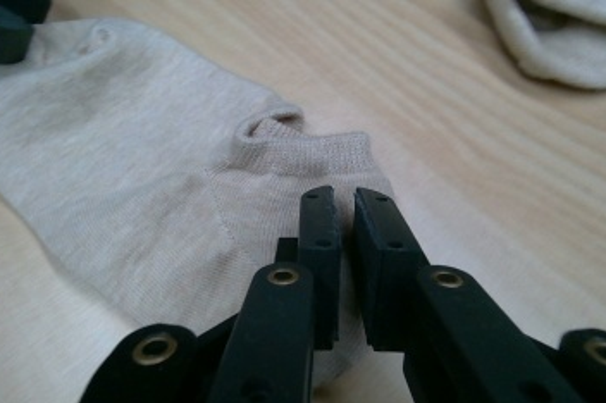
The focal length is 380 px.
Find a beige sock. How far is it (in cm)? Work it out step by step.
Position in the image: (150, 159)
Edge pixels: (43, 244), (235, 76)
Apparent span = sqrt((235 - 43)**2 + (244 - 76)**2) = 255 px
True span ~ 7.9 cm
Depth = focal length * true span / apparent span = 380 * 7.9 / 255 = 11.8 cm
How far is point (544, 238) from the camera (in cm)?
11.8
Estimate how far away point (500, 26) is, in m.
0.150
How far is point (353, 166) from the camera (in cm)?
11.1
